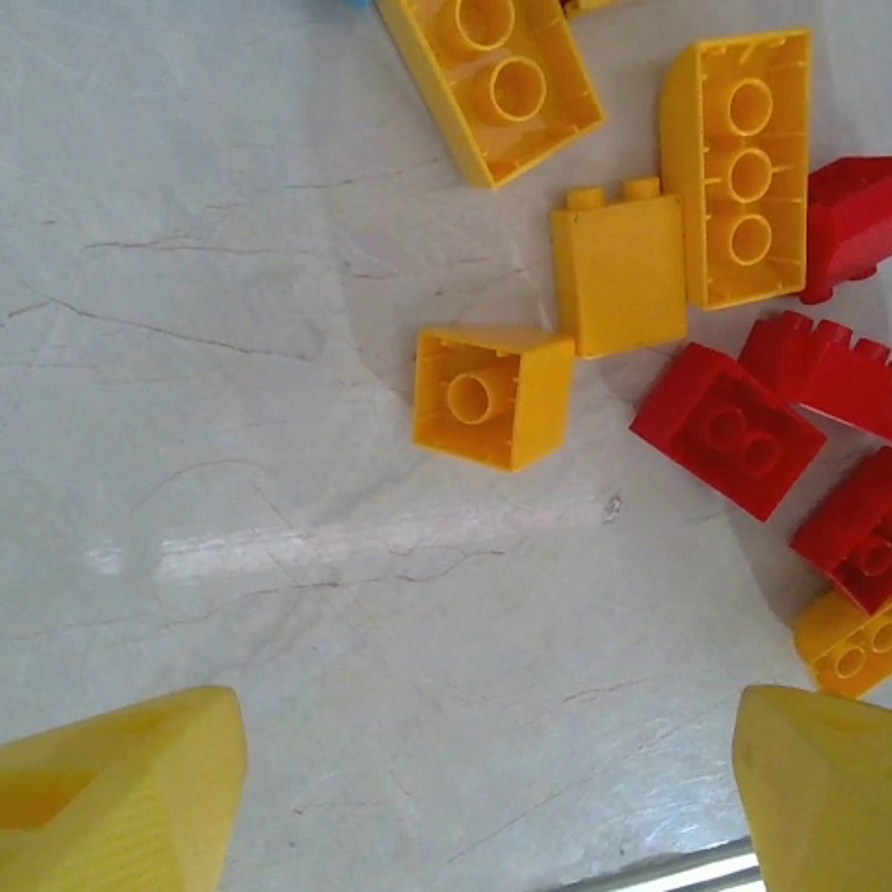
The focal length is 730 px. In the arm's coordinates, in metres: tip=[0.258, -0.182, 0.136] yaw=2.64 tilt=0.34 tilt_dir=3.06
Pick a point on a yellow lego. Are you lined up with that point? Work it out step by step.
Yellow lego: at (736, 91)
Spot straight below the gripper: (351, 449)
Error right in the picture ~ 0.095 m
Error up in the picture ~ 0.090 m
Picture right, in the arm's axes = (cos(yaw), sin(yaw)) = (cos(2.64), sin(2.64)) = (-0.877, 0.481)
Picture up, in the arm's axes = (-sin(yaw), cos(yaw)) = (-0.481, -0.877)
Move = error right * picture right + error up * picture up = 0.095 * (-0.877, 0.481) + 0.090 * (-0.481, -0.877) = (-0.127, -0.033) m
Target = tip + move = (0.258, -0.182) + (-0.127, -0.033) = (0.131, -0.215) m
Distance to move = sqrt((-0.127)**2 + (-0.033)**2) = 0.131 m
Lined up (within 0.02 m)? 0.131 >= 0.02, so no
